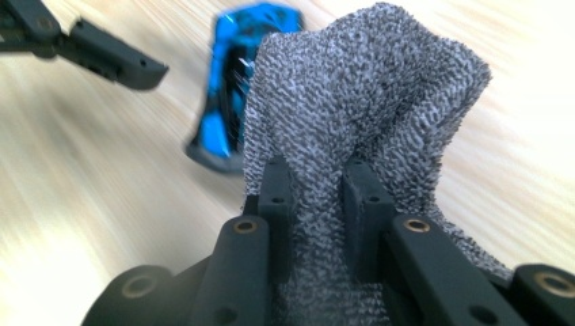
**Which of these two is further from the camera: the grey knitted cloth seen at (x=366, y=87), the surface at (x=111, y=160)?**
the surface at (x=111, y=160)

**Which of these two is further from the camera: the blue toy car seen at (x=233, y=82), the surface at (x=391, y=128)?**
the blue toy car seen at (x=233, y=82)

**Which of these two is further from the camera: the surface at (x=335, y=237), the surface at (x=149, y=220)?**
the surface at (x=149, y=220)

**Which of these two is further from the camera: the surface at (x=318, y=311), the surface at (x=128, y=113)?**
the surface at (x=128, y=113)

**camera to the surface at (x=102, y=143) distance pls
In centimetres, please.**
about 21.2 cm

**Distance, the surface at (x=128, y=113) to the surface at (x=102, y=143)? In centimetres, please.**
about 2.8 cm

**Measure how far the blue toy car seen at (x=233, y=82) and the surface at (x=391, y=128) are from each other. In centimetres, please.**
about 11.6 cm

